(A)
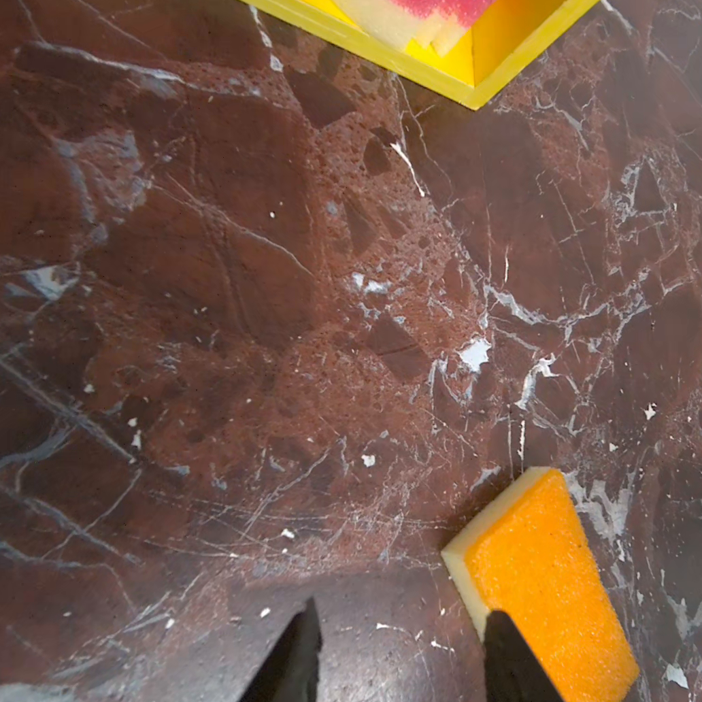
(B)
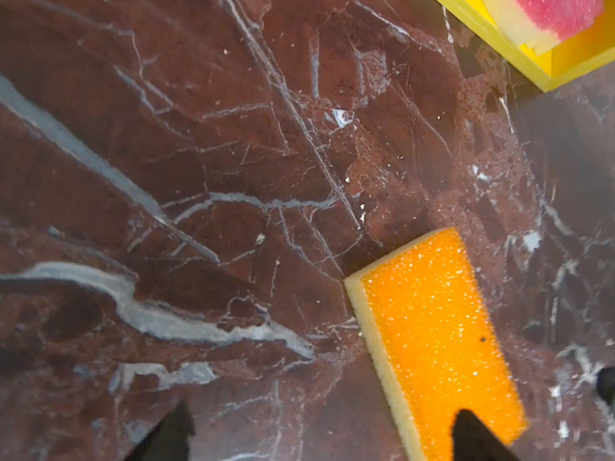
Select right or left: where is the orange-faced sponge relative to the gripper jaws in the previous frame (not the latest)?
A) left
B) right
B)
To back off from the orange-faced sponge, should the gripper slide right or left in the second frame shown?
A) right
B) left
B)
